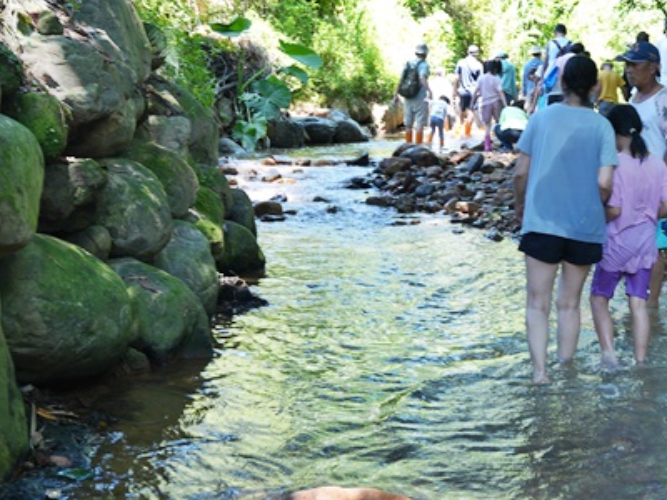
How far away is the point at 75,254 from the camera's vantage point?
6.06m

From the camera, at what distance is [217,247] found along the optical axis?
900 cm

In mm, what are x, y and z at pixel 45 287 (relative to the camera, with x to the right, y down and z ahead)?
(-1358, 181, 5692)

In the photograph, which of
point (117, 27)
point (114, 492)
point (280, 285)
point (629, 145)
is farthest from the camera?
point (280, 285)

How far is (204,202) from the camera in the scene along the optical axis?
9038 mm

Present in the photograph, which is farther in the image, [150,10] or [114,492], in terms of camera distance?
[150,10]

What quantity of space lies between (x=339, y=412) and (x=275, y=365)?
1.01m

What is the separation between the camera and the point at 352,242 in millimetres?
11527

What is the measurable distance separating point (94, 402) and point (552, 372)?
2525 millimetres

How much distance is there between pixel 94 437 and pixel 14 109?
1741mm

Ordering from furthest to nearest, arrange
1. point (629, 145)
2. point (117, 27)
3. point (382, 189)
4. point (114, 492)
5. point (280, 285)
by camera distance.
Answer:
point (382, 189) > point (280, 285) > point (117, 27) > point (629, 145) > point (114, 492)

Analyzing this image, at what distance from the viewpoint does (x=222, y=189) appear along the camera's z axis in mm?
9642

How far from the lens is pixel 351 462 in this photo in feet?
17.3

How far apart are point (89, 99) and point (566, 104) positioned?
272 centimetres

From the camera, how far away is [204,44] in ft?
39.8

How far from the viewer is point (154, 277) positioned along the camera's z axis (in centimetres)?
699

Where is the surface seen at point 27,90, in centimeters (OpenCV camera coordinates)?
(-154, -82, 610)

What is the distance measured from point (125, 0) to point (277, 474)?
156 inches

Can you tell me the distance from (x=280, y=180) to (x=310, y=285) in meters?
6.45

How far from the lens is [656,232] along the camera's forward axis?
6317 mm

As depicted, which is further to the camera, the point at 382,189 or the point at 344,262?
the point at 382,189

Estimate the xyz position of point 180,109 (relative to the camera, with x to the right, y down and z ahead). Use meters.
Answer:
(-1.14, -1.09, 8.88)
